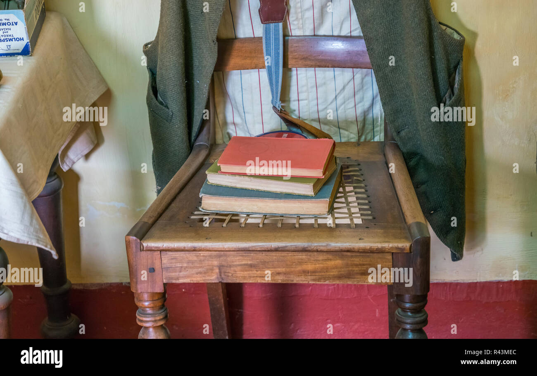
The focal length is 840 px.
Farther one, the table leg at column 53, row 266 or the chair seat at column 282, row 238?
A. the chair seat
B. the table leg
B.
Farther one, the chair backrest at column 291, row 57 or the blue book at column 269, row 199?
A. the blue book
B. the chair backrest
B.
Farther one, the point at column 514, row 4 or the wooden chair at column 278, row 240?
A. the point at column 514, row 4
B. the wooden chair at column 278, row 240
A.
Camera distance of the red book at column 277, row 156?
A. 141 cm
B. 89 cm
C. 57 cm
A.
